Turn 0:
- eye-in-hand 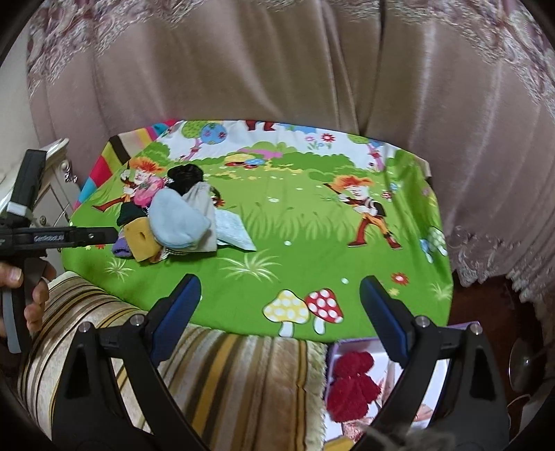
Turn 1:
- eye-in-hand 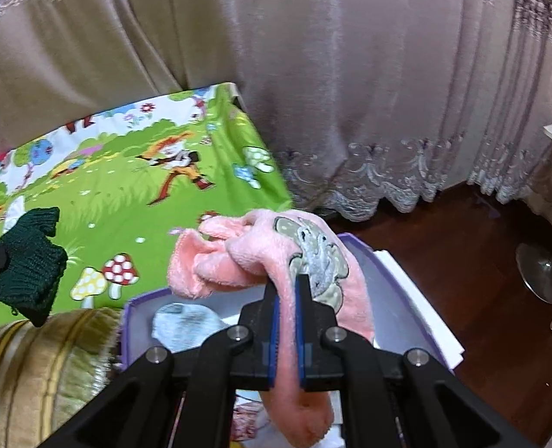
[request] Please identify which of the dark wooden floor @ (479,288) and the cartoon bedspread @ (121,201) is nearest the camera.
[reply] the cartoon bedspread
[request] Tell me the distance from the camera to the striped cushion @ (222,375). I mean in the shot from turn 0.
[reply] approx. 15.3 centimeters
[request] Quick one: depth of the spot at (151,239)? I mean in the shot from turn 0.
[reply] approx. 29.7 centimeters
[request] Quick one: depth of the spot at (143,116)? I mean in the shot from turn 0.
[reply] approx. 59.7 centimeters
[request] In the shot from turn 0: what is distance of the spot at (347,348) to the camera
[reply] approx. 25.7 centimeters
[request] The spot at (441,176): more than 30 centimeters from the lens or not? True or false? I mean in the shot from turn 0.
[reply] true
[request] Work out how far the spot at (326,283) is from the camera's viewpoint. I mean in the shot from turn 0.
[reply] approx. 31.6 centimeters
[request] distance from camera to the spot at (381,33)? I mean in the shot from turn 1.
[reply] approx. 54.4 centimeters
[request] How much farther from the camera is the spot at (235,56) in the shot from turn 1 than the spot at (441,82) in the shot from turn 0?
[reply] 22.8 centimeters
